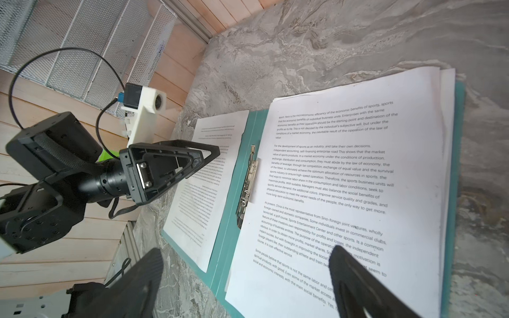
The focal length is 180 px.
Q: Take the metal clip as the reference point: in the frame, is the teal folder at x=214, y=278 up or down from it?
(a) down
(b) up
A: a
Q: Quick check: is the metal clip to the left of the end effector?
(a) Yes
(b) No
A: b
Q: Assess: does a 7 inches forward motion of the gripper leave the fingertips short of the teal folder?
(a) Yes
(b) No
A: b
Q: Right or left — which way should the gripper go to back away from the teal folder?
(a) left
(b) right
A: b
